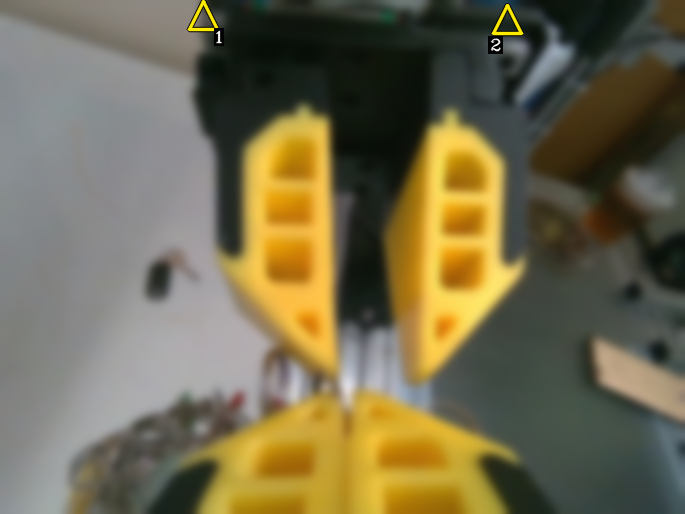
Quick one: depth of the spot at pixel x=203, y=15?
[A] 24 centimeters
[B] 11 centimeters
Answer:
B
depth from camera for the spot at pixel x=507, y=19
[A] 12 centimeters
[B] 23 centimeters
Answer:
A
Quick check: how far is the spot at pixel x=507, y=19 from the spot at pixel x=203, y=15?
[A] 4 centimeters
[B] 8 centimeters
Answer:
B
